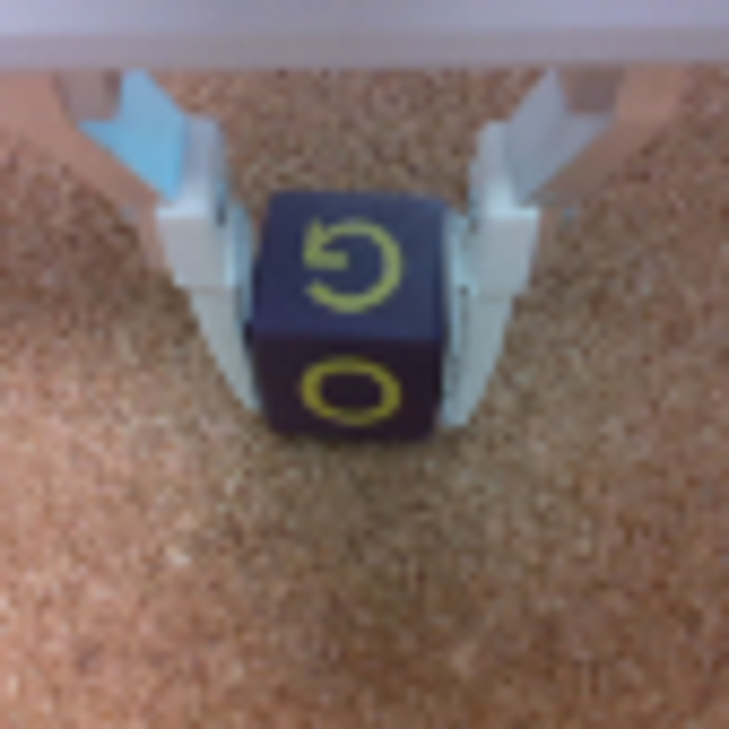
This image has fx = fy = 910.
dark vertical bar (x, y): No dark vertical bar in this image
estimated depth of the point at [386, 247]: 17.6 cm
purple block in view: Yes
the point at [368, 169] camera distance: 23.6 cm
